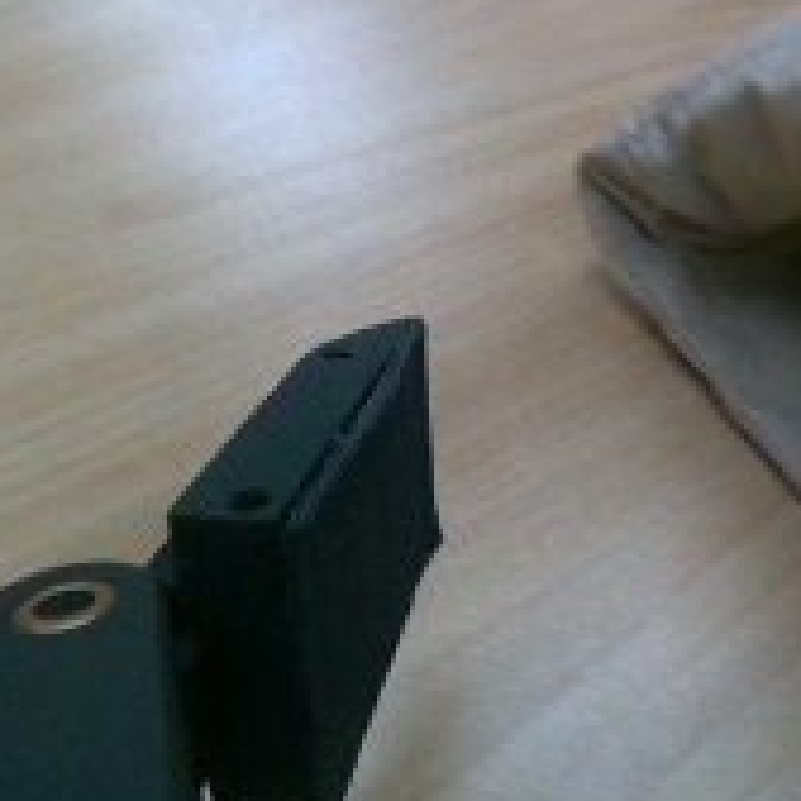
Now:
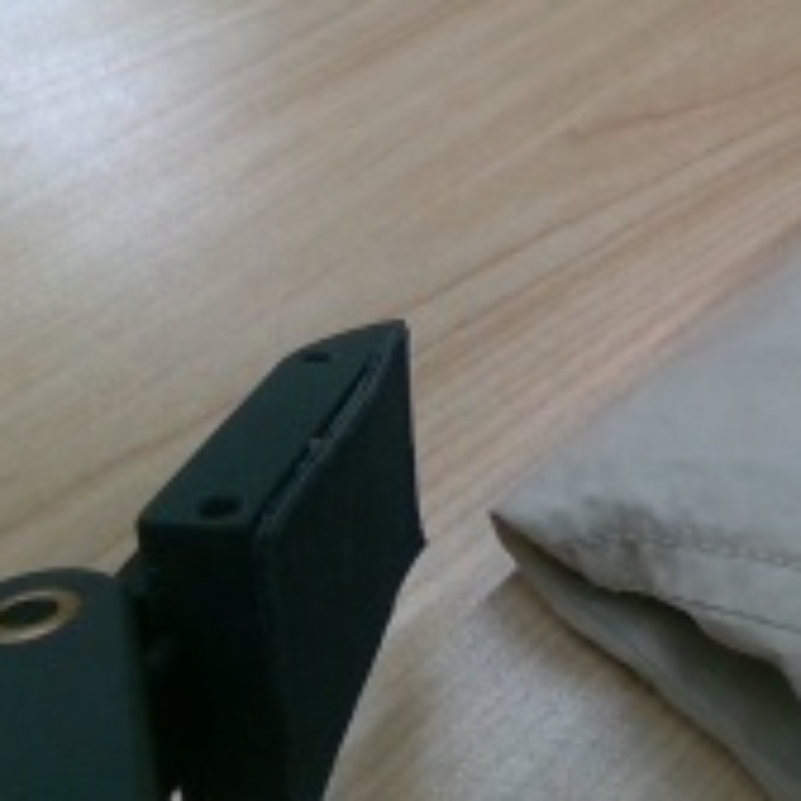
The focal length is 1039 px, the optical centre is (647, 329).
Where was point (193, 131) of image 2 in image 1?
out of view
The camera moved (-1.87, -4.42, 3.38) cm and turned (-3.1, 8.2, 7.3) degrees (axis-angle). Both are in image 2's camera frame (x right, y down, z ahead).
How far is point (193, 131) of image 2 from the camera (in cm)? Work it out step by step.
Match in image 1: out of view, so can't triangulate
Depth: about 16.8 cm
